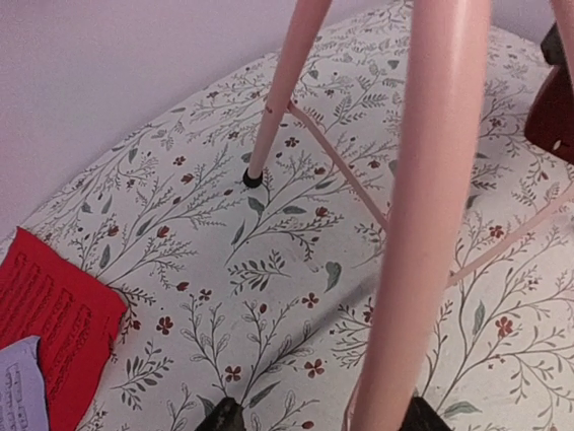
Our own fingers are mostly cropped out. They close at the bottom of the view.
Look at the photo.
[request] lateral offset of the leg at (x=447, y=66) from the gripper fingers in centimetres? Round it. Don't use digits.
[reply] Two centimetres to the right.
[request] The red page: how far in front of the fingers, along the direction the hand points in centimetres? Round it. Don't use digits.
[reply] Eighteen centimetres.
[request] left or right for the red page
[reply] Left.
[request] In the wrist-mounted camera's frame, is an up or a down shift needed to point at the leg at (x=447, y=66)?
[reply] Up.
[request] Find the depth of the leg at (x=447, y=66). (Unit: centimetres) Round it. Don't use digits.
[reply] Five centimetres.
